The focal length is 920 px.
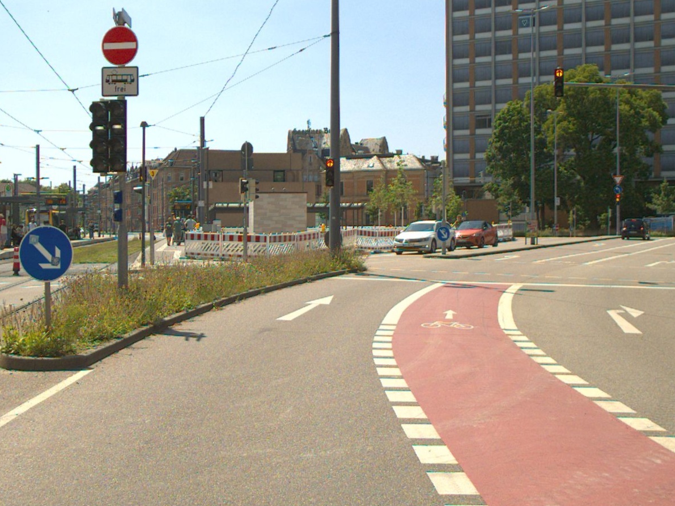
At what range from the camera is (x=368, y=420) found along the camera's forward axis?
740 cm

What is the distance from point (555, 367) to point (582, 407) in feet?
7.41

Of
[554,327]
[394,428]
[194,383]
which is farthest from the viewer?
[554,327]

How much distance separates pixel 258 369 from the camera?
32.0ft

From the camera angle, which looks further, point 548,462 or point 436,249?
point 436,249

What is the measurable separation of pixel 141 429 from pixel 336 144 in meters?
21.6

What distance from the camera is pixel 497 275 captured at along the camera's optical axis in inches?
1068

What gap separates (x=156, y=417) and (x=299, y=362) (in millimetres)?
3106

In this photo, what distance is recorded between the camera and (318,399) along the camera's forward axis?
8220 millimetres

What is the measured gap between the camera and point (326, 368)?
9.96 meters

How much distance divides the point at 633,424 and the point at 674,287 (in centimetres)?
1704

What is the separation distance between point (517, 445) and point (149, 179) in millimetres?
28067

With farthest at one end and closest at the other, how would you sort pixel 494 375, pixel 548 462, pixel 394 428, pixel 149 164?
pixel 149 164, pixel 494 375, pixel 394 428, pixel 548 462

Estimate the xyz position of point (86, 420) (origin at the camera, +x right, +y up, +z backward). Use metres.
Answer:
(-1.99, -1.27, -7.16)

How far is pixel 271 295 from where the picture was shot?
1919 centimetres

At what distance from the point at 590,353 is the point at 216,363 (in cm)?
472

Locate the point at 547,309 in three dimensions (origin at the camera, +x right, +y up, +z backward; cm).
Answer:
(389, -100, -1737)

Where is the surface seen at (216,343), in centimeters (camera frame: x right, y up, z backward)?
(-156, -111, -1173)

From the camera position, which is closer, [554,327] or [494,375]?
[494,375]

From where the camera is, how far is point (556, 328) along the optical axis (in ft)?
47.0

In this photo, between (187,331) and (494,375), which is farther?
(187,331)

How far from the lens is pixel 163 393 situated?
324 inches

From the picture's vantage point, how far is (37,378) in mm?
8941
